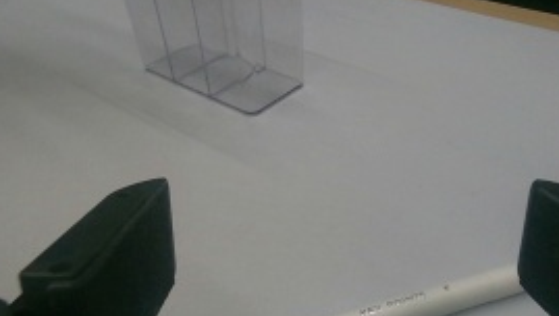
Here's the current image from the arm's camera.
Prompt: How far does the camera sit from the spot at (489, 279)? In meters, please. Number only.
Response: 0.180

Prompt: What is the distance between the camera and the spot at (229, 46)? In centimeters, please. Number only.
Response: 29.1

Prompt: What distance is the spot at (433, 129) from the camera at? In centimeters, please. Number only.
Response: 29.0

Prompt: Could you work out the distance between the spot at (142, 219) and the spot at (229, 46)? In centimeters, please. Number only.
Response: 22.7

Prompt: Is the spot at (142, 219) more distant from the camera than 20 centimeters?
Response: No

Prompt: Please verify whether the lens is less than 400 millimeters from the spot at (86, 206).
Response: Yes

